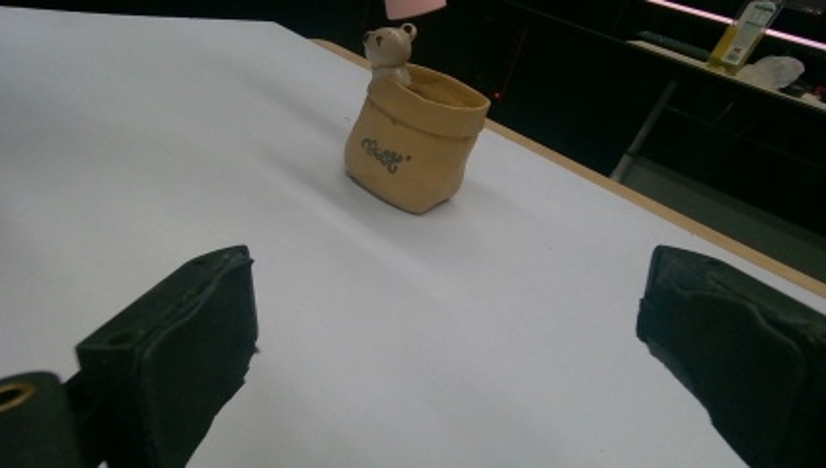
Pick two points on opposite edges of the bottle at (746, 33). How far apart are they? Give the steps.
Real span ≈ 7.2 cm
Edge pixels: (732, 24), (758, 41)
Apparent span = sqrt((758 - 732)^2 + (41 - 24)^2) = 31 px
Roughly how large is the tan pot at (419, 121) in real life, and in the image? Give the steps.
Real span ≈ 7.5 cm
Edge pixels: (359, 117), (466, 159)
Apparent span = sqrt((466 - 359)^2 + (159 - 117)^2) = 115 px
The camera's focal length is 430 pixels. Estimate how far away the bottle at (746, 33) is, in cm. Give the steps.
Depth = focal length * real span / apparent span = 430 * 7.2 / 31 = 99.9 cm
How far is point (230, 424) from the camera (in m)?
0.145
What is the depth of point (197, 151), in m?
0.281
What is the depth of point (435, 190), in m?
0.278
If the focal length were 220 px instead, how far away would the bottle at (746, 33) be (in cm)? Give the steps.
Depth = focal length * real span / apparent span = 220 * 7.2 / 31 = 51.1 cm
